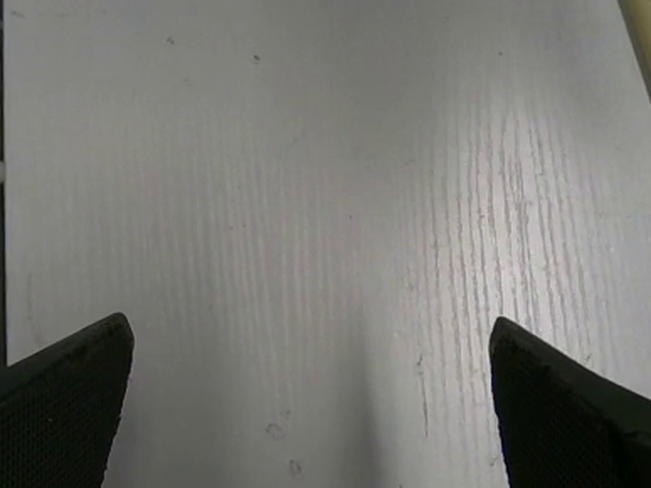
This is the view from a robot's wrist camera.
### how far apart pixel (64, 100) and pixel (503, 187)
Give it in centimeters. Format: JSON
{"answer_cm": 17.5}

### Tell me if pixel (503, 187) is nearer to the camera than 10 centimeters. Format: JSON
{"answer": false}

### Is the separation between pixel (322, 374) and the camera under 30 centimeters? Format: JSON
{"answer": true}

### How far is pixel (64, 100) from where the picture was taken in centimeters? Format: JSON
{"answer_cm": 26.2}

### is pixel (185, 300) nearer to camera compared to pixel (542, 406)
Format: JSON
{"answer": false}

